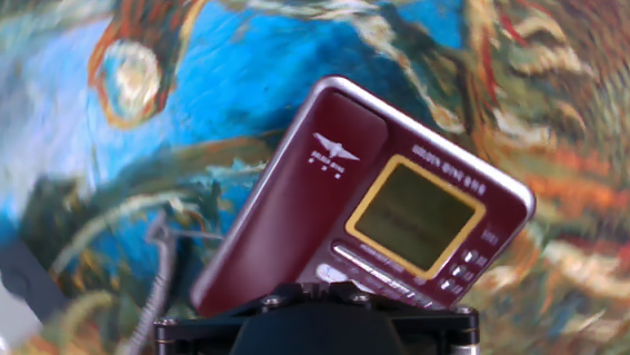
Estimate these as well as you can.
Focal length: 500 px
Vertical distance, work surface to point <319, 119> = 6.2 centimetres
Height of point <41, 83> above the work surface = 0.0 centimetres
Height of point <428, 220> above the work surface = 5.8 centimetres
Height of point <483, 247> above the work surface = 5.9 centimetres
